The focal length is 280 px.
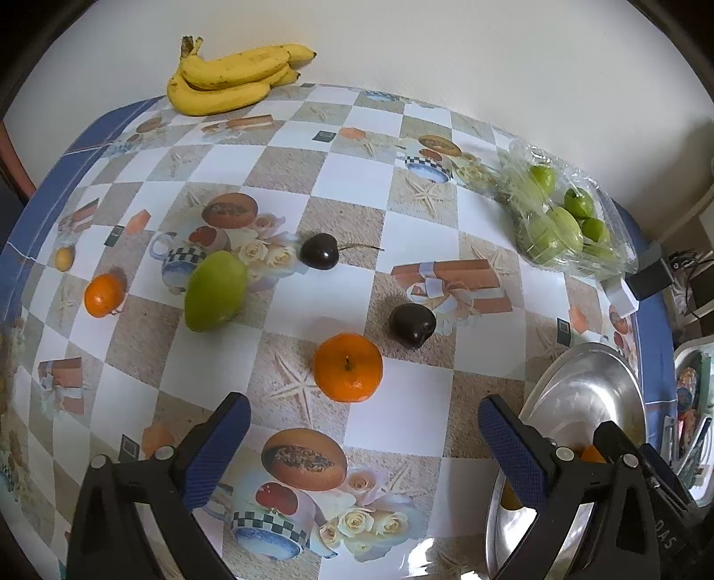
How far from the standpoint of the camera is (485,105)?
0.294 metres

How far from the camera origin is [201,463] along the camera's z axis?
0.210ft

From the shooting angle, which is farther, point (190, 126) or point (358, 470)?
point (190, 126)

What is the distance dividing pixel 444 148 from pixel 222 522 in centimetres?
40.6

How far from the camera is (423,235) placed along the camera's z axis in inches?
8.56

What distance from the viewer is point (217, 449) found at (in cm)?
7.4

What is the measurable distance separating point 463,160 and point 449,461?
30.3cm

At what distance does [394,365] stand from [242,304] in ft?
0.367

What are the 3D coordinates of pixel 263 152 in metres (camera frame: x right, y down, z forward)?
(-0.099, -0.164, 0.232)

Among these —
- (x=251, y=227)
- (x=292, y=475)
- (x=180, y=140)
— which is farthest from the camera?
(x=180, y=140)

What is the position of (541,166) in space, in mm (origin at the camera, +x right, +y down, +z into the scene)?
(197, -161, 220)

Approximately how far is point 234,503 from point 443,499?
13.6cm

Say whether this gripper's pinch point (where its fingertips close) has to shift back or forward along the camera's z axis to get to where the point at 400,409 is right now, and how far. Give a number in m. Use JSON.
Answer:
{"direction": "forward", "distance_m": 0.037}

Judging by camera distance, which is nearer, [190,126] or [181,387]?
[181,387]

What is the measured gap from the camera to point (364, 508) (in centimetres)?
14.2

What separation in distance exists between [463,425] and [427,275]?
4.47 inches

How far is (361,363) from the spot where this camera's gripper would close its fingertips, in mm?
15

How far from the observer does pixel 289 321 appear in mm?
179

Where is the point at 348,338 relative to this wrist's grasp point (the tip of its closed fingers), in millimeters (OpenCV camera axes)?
(-7, -21, 20)

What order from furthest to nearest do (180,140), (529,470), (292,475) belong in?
(180,140) → (292,475) → (529,470)

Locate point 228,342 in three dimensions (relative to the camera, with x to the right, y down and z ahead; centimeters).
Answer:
(-8.9, 1.9, 16.8)

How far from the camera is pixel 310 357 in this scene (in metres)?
0.173

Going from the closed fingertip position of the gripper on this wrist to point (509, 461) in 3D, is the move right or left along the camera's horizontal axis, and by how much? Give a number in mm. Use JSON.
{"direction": "right", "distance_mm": 52}

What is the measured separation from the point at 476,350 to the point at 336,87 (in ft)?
1.313

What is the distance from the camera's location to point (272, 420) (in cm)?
15.5

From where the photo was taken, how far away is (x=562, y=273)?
232 mm

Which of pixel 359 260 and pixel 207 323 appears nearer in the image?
pixel 207 323
